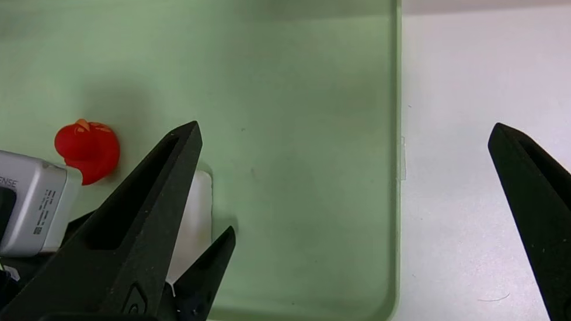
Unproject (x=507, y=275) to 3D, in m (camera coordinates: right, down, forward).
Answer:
(0.150, 0.078, 0.246)

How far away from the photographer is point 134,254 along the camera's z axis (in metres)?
0.082

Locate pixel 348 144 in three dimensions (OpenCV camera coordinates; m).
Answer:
(0.046, -0.012, 0.274)

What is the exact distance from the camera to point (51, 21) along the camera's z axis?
34.5 centimetres

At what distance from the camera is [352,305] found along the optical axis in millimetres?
274

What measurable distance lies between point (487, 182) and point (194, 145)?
210 millimetres

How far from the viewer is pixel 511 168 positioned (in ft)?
0.353

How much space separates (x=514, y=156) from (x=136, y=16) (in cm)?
31.1

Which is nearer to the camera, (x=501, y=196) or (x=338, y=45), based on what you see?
(x=501, y=196)

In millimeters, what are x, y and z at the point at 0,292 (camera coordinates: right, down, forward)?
(-138, 64, 195)

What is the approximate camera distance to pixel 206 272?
25.0 centimetres

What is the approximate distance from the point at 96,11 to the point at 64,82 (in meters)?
0.067

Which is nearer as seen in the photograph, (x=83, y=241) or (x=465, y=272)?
(x=83, y=241)

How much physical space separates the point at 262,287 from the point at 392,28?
0.703 feet

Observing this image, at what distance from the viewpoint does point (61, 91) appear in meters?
0.342

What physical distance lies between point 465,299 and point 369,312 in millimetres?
67

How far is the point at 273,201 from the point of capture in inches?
11.36

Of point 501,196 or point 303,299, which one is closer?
point 501,196

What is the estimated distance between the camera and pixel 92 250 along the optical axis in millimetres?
80

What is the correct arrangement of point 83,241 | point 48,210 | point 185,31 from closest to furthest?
point 83,241 → point 48,210 → point 185,31

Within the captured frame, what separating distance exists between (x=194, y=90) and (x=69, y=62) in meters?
0.123

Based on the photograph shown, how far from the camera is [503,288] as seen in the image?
0.247 meters

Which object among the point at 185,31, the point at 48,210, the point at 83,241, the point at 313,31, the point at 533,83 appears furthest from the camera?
the point at 185,31
